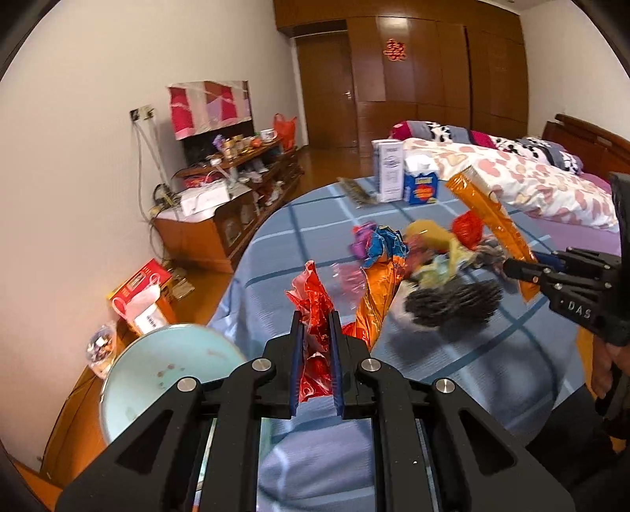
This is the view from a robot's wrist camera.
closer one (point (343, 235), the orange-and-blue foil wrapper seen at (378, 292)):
The orange-and-blue foil wrapper seen at (378, 292)
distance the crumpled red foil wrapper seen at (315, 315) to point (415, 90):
355.4 cm
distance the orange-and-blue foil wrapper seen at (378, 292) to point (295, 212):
35.5 cm
